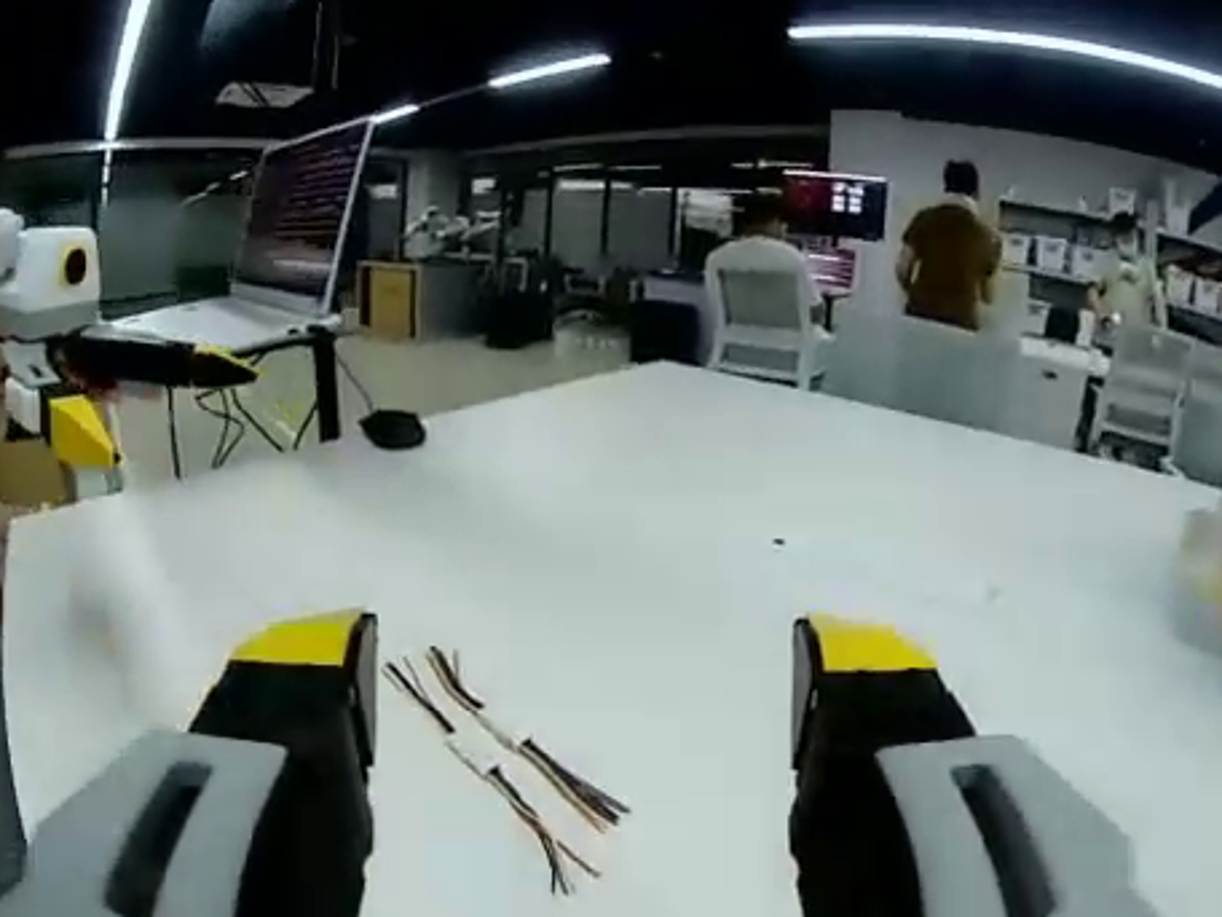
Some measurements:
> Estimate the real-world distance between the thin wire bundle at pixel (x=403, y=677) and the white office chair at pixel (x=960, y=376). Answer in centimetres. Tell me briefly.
117.6 cm
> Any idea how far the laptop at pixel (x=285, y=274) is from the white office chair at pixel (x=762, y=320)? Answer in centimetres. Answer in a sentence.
The distance is about 219.5 cm.
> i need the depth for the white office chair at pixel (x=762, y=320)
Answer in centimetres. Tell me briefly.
Looks like 247.8 cm.
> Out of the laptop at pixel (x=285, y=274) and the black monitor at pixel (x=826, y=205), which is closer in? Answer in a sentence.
The laptop is the nearer one.
